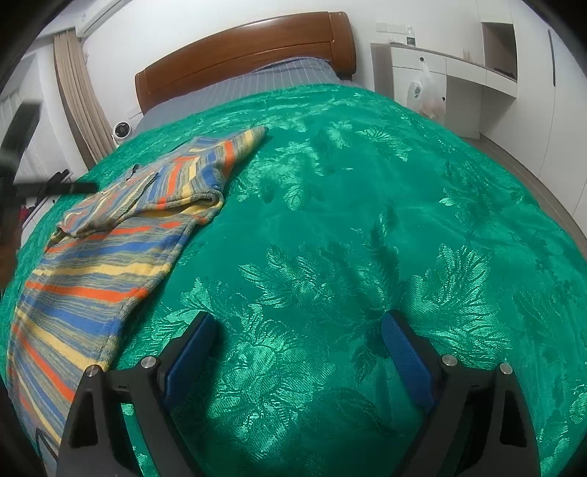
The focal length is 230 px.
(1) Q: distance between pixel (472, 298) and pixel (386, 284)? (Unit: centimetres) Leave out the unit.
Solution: 4.8
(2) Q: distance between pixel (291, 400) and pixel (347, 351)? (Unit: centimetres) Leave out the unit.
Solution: 3.2
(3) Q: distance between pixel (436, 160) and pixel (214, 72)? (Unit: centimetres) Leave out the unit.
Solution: 181.8
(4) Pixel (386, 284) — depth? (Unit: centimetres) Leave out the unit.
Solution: 10.5
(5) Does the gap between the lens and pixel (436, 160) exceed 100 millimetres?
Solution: yes
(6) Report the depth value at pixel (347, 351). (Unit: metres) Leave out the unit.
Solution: 0.087
